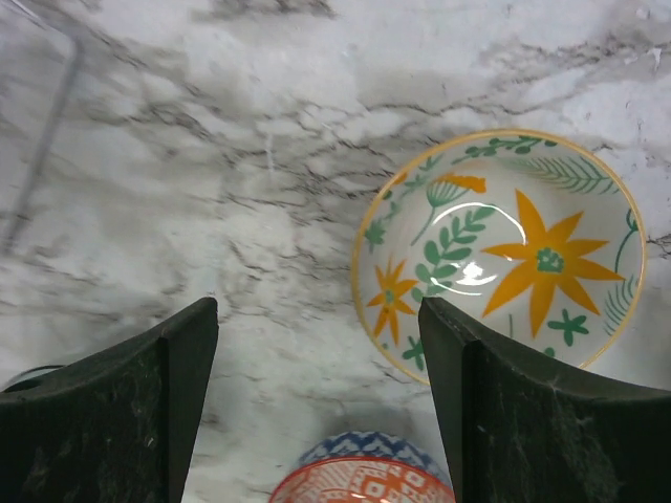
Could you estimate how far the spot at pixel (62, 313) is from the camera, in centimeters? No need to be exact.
27

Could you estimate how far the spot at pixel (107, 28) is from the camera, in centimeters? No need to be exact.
21

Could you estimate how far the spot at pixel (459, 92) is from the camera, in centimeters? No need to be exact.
20

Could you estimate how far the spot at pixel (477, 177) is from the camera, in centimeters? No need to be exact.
20

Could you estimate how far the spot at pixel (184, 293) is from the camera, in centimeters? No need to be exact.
26

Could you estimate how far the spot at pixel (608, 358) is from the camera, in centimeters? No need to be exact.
24

